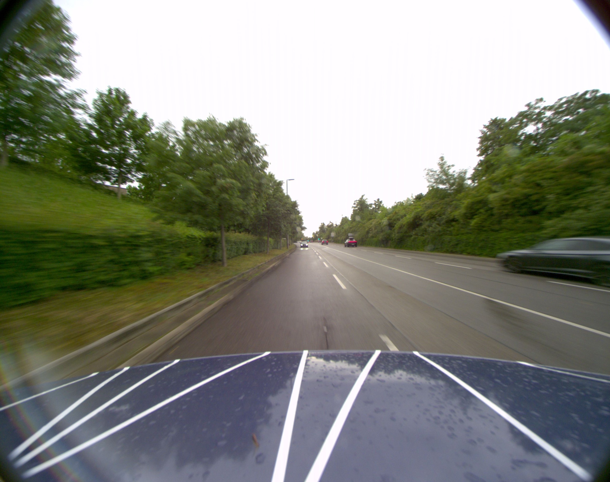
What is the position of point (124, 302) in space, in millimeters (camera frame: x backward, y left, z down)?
(-4478, 3791, 1239)

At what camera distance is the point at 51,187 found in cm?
1090

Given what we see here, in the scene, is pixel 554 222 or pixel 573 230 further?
pixel 554 222

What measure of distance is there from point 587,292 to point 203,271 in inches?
487

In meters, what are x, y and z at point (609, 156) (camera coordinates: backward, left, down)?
(-9.83, -13.91, -3.97)

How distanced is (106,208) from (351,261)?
16.4 metres

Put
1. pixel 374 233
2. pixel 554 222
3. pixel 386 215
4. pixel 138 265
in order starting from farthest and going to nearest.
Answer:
pixel 374 233 → pixel 386 215 → pixel 554 222 → pixel 138 265

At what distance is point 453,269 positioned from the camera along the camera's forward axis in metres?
11.0

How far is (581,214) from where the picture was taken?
29.5ft

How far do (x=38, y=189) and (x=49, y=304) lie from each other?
1166cm

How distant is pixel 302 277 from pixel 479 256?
12.5m

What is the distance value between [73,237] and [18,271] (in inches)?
35.9

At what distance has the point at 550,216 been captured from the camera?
1212 cm

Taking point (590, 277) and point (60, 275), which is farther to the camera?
point (590, 277)

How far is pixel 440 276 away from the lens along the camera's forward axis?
9.07m

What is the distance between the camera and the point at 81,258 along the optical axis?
405 centimetres

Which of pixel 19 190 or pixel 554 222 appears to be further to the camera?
pixel 554 222

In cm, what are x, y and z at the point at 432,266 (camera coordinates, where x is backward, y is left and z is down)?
(-1238, -732, 131)

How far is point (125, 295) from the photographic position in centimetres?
476

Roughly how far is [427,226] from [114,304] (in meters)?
23.5

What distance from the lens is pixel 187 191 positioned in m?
6.66

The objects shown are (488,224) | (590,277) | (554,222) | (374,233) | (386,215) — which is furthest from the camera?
(374,233)

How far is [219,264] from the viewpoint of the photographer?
10.5m
